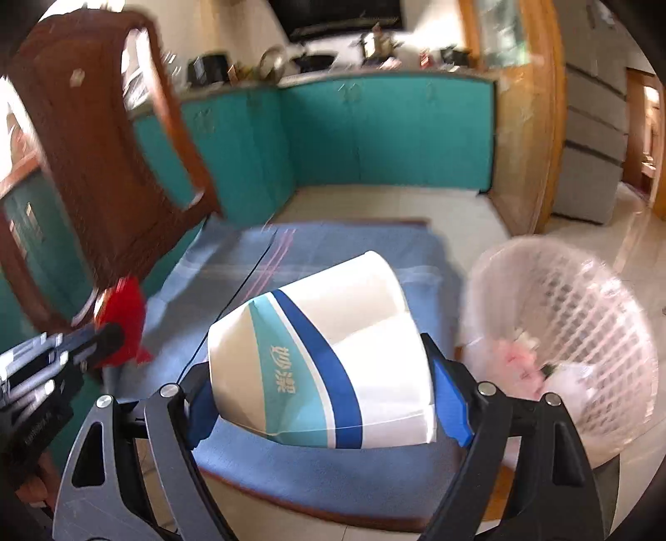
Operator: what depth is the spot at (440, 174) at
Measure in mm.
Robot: 1382 millimeters.
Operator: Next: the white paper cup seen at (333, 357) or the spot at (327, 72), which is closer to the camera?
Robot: The white paper cup seen at (333, 357).
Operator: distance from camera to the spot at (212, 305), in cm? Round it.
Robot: 32 centimeters.
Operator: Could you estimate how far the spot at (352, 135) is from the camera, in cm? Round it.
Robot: 136 centimeters.
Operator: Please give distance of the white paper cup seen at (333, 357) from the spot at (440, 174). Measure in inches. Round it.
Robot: 62 inches.
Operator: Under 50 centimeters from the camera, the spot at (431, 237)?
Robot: Yes.
